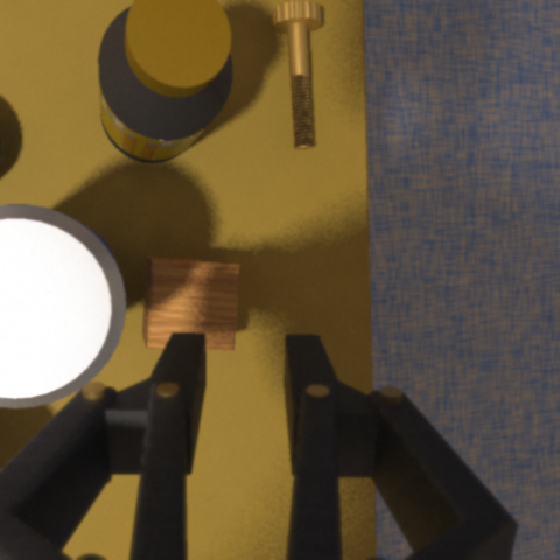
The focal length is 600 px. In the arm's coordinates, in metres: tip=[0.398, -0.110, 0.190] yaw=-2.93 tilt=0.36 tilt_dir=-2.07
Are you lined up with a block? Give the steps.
Block: at (190, 301)
Where the gripper would land: (191, 312)
Offset right in the picture ~ 0.000 m
Offset up in the picture ~ 0.004 m
Picture right, in the arm's axes = (cos(yaw), sin(yaw)) = (cos(-2.93), sin(-2.93)) = (-0.978, -0.210)
Picture up, in the arm's axes = (-sin(yaw), cos(yaw)) = (0.210, -0.978)
Move = offset right * picture right + offset up * picture up = 0.000 * (-0.978, -0.210) + 0.004 * (0.210, -0.978) = (0.001, -0.004) m
New position = tip + move = (0.398, -0.110) + (0.001, -0.004) = (0.399, -0.114) m
Length of the move = sqrt(0.001**2 + (-0.004)**2) = 0.004 m
Lined up (within 0.02 m)? 0.004 < 0.02, so yes
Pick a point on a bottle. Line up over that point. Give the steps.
Bottle: at (163, 76)
Where the gripper would land: (191, 312)
Offset right in the picture ~ -0.019 m
Offset up in the picture ~ 0.078 m
Picture right, in the arm's axes = (cos(yaw), sin(yaw)) = (cos(-2.93), sin(-2.93)) = (-0.978, -0.210)
Picture up, in the arm's axes = (-sin(yaw), cos(yaw)) = (0.210, -0.978)
Move = offset right * picture right + offset up * picture up = -0.019 * (-0.978, -0.210) + 0.078 * (0.210, -0.978) = (0.035, -0.072) m
New position = tip + move = (0.398, -0.110) + (0.035, -0.072) = (0.433, -0.182) m
Length of the move = sqrt(0.035**2 + (-0.072)**2) = 0.080 m
Already lined up (within 0.02 m)? 0.080 >= 0.02, so no
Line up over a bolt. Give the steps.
Bolt: at (295, 30)
Where the gripper would land: (191, 312)
Offset right in the picture ~ 0.051 m
Offset up in the picture ~ 0.130 m
Picture right, in the arm's axes = (cos(yaw), sin(yaw)) = (cos(-2.93), sin(-2.93)) = (-0.978, -0.210)
Picture up, in the arm's axes = (-sin(yaw), cos(yaw)) = (0.210, -0.978)
Move = offset right * picture right + offset up * picture up = 0.051 * (-0.978, -0.210) + 0.130 * (0.210, -0.978) = (-0.023, -0.138) m
New position = tip + move = (0.398, -0.110) + (-0.023, -0.138) = (0.375, -0.248) m
Length of the move = sqrt((-0.023)**2 + (-0.138)**2) = 0.140 m
Already lined up (within 0.02 m)? 0.140 >= 0.02, so no
